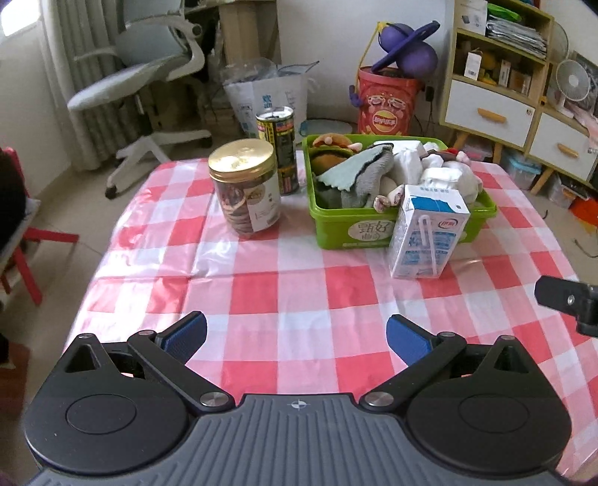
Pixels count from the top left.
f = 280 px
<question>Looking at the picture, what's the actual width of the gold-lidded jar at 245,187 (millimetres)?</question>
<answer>Close to 79 mm.</answer>
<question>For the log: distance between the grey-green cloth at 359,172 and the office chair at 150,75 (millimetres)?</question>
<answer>Roughly 933 mm.</answer>
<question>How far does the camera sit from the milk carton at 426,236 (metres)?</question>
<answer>The milk carton at 426,236 sits about 0.261 m away.</answer>
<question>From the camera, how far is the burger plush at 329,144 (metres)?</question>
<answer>Around 0.385 m.</answer>
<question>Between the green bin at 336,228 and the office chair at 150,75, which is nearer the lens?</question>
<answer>That would be the green bin.</answer>
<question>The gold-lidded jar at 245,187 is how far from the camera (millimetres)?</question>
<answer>Its depth is about 313 mm.</answer>
